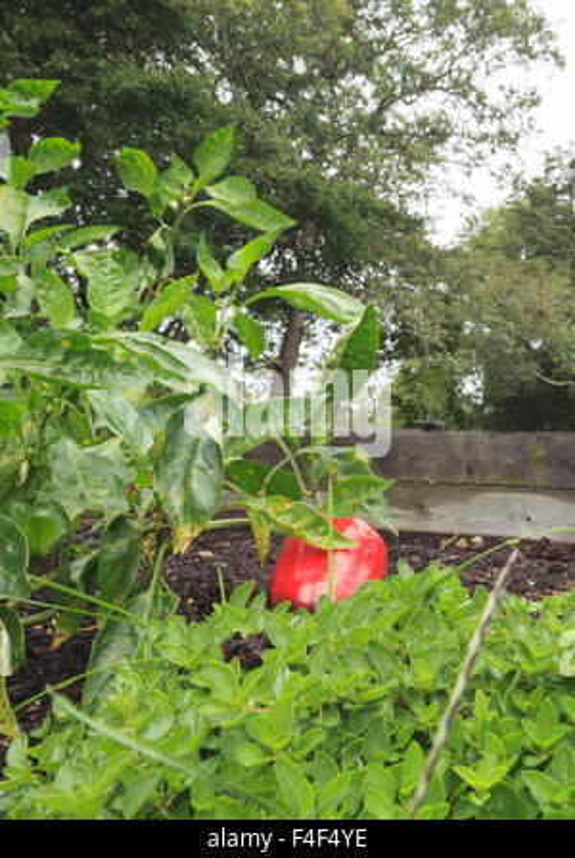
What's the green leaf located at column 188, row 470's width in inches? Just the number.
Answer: 1.7
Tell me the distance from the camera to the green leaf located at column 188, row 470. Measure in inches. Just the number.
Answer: 24.1
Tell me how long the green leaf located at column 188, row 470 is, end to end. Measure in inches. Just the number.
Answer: 3.6
